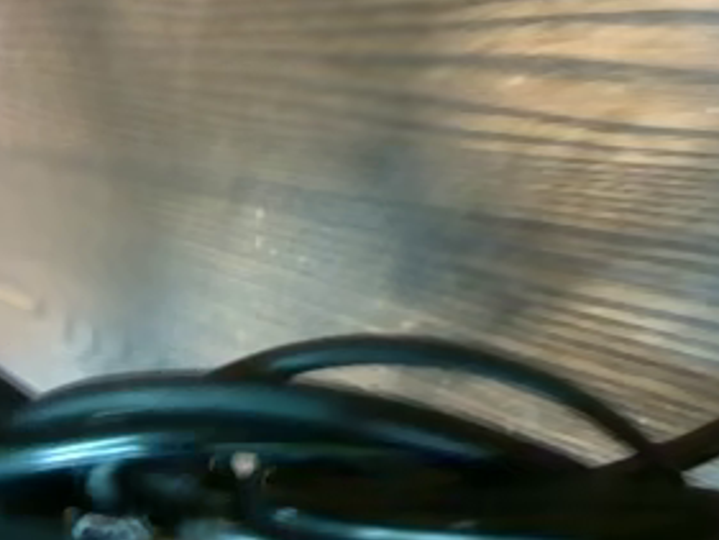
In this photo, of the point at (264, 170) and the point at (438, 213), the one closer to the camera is the point at (438, 213).
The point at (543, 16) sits 14.7 centimeters from the camera.
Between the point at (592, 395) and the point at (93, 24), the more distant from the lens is the point at (93, 24).
